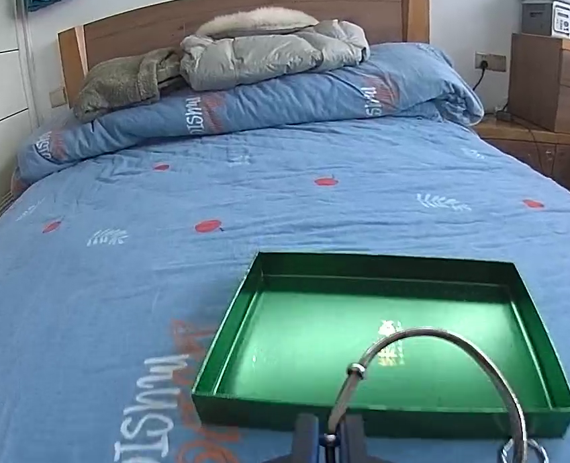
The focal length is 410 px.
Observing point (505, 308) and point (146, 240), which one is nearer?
point (505, 308)

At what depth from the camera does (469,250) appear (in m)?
0.52

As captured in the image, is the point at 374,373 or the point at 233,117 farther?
the point at 233,117

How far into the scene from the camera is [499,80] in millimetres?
1747

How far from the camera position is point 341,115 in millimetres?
1263

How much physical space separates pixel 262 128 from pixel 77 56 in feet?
3.29

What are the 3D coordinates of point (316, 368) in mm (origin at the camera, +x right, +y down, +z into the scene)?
(27, 120, 348)

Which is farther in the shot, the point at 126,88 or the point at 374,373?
the point at 126,88

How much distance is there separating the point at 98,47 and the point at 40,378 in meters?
1.61

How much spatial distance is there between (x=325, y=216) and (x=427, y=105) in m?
0.87

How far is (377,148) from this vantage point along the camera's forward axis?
965 mm

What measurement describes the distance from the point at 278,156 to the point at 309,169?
12.0 cm

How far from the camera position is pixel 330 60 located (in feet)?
4.07

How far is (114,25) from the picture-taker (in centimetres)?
151.3

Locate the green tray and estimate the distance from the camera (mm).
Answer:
[554, 357], 284 mm

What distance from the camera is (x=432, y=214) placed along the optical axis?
0.63 m

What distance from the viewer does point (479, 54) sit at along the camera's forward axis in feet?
5.54

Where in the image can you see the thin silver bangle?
(497, 402)

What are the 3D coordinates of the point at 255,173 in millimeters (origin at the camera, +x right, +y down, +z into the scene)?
(-62, -123, 861)
